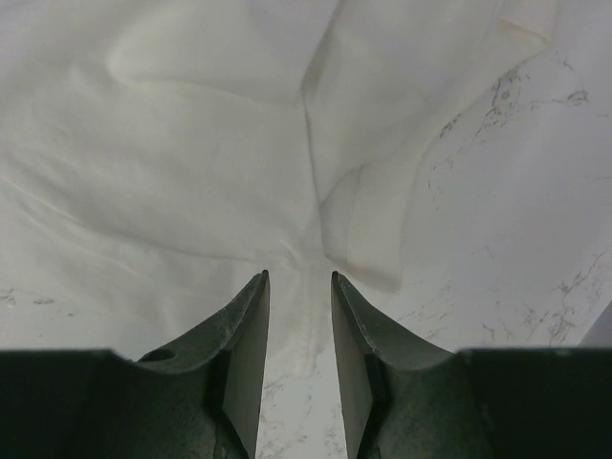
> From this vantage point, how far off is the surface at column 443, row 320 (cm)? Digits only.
23.4
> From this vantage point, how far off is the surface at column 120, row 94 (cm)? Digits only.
16.4
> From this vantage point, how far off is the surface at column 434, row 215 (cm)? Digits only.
20.9
